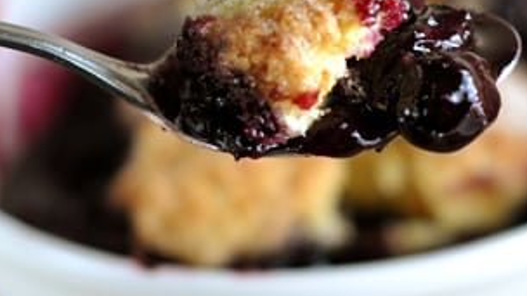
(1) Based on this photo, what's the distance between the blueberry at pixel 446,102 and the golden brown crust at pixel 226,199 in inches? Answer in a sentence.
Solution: From the blueberry at pixel 446,102 to the golden brown crust at pixel 226,199 it is 3.3 inches.
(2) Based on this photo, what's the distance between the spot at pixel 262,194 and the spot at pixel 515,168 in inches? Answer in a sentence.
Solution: From the spot at pixel 262,194 to the spot at pixel 515,168 it is 1.7 inches.
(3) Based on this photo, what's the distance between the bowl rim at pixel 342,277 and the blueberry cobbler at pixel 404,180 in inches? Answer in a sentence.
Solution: From the bowl rim at pixel 342,277 to the blueberry cobbler at pixel 404,180 it is 2.1 inches.
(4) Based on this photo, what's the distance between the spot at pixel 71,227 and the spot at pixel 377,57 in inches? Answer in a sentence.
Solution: From the spot at pixel 71,227 to the spot at pixel 377,57 it is 4.1 inches.
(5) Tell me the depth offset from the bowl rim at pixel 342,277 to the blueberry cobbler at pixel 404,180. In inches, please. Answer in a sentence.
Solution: How much farther the blueberry cobbler at pixel 404,180 is than the bowl rim at pixel 342,277 from the camera: 2.0 inches.
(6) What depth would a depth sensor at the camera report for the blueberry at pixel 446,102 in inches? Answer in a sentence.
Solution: The range from the camera to the blueberry at pixel 446,102 is 10.9 inches.
